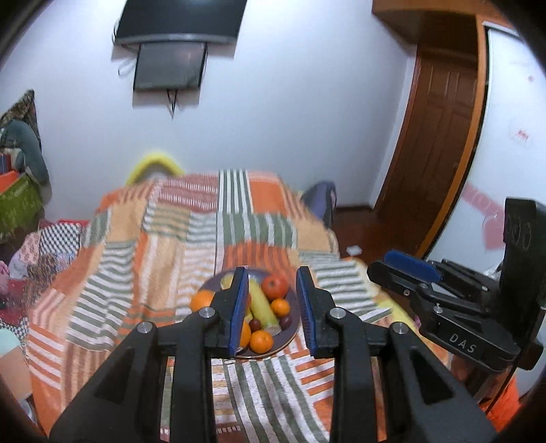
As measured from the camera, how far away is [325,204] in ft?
5.061

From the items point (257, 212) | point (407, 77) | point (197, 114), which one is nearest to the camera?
point (257, 212)

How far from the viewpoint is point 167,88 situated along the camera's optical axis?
87.0cm

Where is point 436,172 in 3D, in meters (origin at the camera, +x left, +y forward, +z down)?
(-1.478, 1.448, -0.434)

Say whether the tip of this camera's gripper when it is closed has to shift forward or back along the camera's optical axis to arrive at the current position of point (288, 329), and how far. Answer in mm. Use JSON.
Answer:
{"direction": "forward", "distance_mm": 189}

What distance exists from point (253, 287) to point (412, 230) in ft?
6.464

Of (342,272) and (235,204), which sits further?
(235,204)

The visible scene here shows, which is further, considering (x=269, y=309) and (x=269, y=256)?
(x=269, y=256)

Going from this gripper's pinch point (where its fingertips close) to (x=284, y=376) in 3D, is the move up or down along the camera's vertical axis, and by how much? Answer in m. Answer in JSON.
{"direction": "down", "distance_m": 0.203}

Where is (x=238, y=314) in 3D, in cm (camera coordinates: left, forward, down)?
(1.5, 8.4, 4.1)

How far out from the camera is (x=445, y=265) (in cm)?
14.1

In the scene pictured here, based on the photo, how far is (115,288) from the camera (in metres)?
0.323

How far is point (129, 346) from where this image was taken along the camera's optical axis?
5.2 centimetres

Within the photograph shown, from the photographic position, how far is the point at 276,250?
1.728ft

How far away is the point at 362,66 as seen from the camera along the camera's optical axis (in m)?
1.265

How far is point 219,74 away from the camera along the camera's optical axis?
0.992 meters

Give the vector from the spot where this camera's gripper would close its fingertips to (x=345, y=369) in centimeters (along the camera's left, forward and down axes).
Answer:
(-2.2, -8.2, 1.1)

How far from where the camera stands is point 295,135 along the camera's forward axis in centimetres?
143.1

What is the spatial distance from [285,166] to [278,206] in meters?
0.961

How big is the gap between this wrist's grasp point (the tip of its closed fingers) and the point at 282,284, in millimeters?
249

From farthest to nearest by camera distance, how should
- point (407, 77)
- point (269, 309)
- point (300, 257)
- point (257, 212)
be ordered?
1. point (407, 77)
2. point (257, 212)
3. point (300, 257)
4. point (269, 309)

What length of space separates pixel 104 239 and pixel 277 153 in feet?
4.140

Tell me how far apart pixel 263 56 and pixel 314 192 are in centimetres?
105.2

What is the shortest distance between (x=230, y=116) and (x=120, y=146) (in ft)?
2.364

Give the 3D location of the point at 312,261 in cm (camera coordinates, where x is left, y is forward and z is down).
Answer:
(-9.9, 52.4, 10.6)

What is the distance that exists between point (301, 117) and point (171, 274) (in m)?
1.356

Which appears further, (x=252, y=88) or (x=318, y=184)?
(x=318, y=184)
